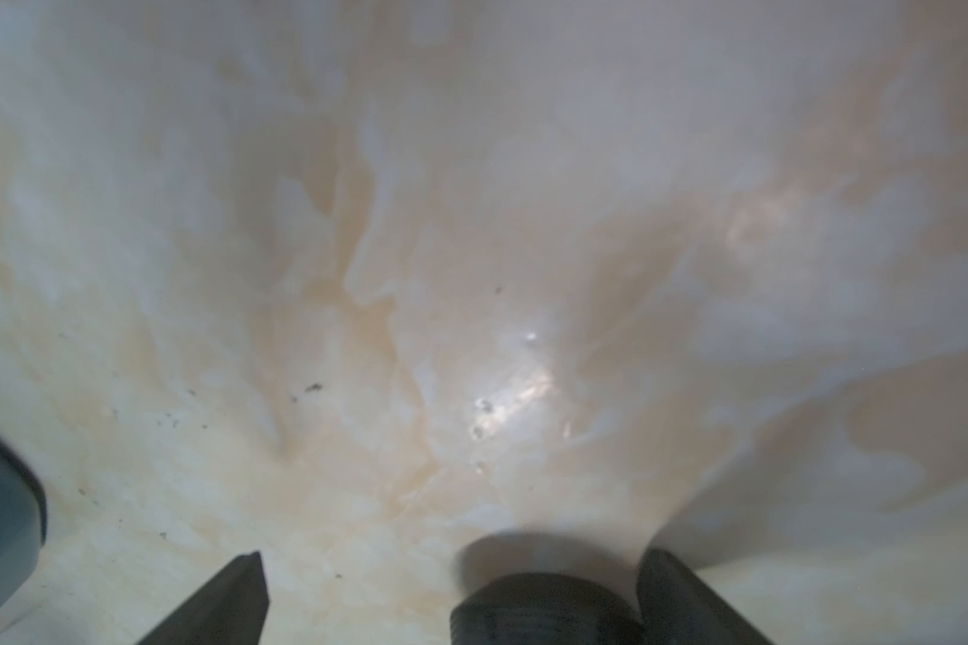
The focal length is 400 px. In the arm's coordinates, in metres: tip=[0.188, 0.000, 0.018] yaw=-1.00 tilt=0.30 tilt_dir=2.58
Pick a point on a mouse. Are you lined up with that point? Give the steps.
Mouse: pixel (546, 616)
Where the gripper would land: (467, 523)
Offset right in the picture ≈ 0.023 m
Offset up in the picture ≈ -0.011 m
Picture right, in the arm's axes = (cos(yaw), sin(yaw)) = (cos(-1.00), sin(-1.00)) = (0.540, -0.841)
Picture up, in the arm's axes = (-sin(yaw), cos(yaw)) = (0.841, 0.540)
Move = offset right · picture right + offset up · picture up = 0.023 · (0.540, -0.841) + (-0.011) · (0.841, 0.540) = (0.003, -0.025) m
Target = tip + move = (0.188, 0.000) + (0.003, -0.025) = (0.191, -0.025) m
Distance to move = √(0.003² + (-0.025)²) = 0.025 m
Lined up (within 0.02 m)? 0.025 ≥ 0.02, so no
